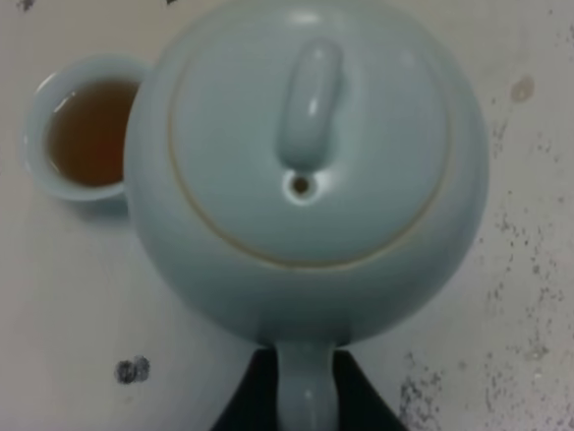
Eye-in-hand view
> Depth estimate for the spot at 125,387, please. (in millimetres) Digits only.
219
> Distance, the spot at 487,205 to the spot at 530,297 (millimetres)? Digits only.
36
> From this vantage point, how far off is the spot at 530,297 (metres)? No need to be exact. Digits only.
0.21
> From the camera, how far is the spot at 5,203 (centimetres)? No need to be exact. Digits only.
25
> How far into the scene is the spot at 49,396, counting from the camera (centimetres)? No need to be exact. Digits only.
22
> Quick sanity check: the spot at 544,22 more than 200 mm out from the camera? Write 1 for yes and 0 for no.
1
